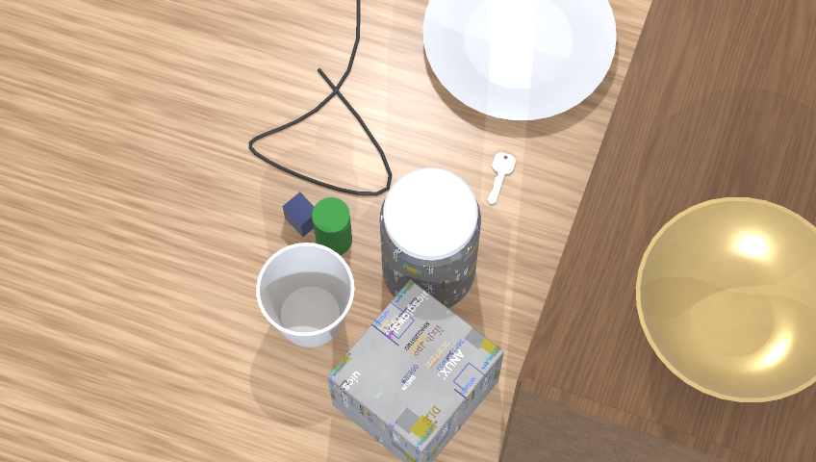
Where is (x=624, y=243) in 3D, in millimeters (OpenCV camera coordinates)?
(160, 9, 1214)

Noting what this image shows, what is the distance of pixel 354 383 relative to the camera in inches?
53.75

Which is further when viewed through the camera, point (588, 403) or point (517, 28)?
point (517, 28)

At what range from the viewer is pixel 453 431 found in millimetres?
1430

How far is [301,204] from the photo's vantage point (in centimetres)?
149.3

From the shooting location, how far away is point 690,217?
117.5cm

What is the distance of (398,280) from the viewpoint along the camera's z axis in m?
1.430

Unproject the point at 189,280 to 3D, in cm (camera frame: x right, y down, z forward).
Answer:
(-19.9, 4.5, 150.1)

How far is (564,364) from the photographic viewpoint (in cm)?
118.3

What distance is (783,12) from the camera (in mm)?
1280

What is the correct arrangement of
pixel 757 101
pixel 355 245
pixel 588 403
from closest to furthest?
pixel 588 403 → pixel 757 101 → pixel 355 245

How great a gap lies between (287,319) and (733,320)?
17.82 inches

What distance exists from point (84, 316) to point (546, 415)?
1.581 ft

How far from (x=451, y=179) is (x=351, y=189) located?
183mm

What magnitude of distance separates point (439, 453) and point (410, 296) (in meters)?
0.150

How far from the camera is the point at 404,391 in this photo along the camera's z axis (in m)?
1.363

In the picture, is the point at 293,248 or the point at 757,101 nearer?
the point at 757,101
